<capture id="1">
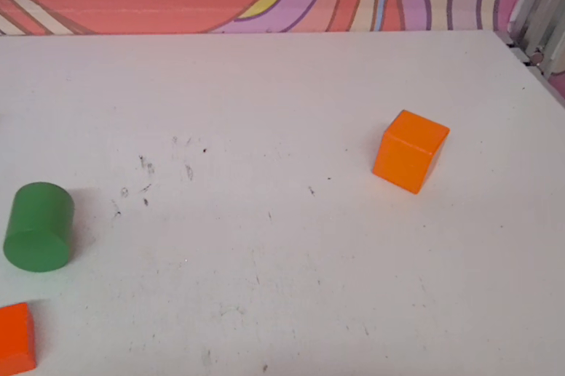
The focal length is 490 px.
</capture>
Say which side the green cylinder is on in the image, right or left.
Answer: left
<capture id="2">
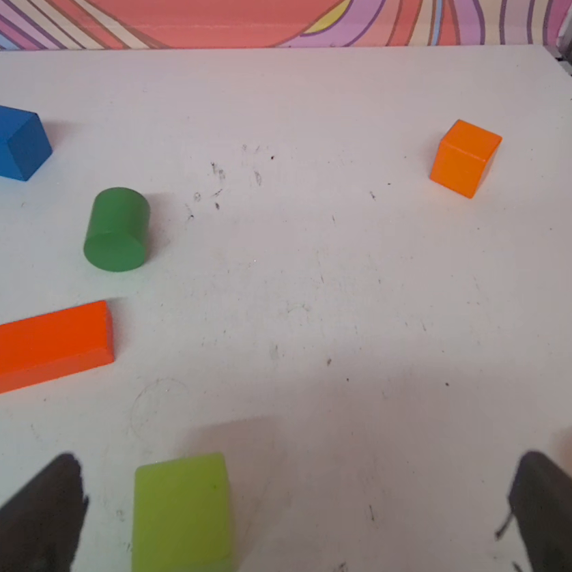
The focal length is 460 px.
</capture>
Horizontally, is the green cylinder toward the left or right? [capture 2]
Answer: left
